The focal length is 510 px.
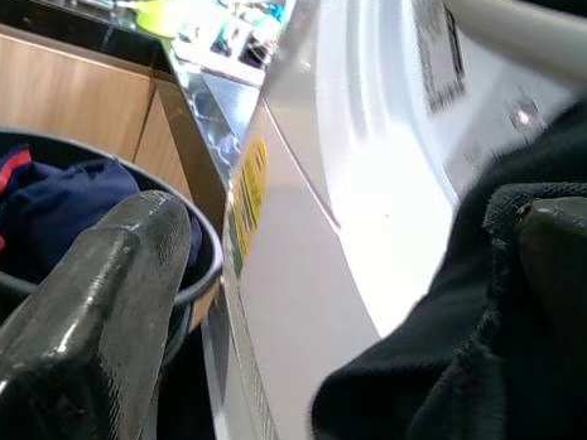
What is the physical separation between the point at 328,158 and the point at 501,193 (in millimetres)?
127

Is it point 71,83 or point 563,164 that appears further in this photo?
point 71,83

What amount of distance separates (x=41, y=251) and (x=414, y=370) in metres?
0.364

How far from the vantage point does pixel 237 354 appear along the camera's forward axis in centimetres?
29.9

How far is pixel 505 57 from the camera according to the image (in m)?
0.187

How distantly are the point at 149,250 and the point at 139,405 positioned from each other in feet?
0.074

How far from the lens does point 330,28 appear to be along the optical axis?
0.847 ft

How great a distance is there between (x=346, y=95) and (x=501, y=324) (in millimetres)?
163

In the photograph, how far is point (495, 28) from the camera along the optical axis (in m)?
0.192

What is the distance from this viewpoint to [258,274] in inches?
10.70

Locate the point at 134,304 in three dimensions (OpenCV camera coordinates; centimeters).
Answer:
(-2.2, 1.2, 6.9)

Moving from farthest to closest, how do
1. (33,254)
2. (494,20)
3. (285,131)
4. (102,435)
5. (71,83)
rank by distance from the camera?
(71,83), (33,254), (285,131), (494,20), (102,435)

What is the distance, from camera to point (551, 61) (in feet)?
0.558

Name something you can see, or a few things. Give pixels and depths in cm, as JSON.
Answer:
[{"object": "dark fabric", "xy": [460, 415], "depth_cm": 9.4}]

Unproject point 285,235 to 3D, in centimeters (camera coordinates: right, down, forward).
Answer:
(-0.4, 0.7, 24.5)

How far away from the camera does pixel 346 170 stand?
0.724ft

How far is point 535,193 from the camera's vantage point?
10.2 centimetres

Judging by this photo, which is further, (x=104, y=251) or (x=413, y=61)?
(x=413, y=61)
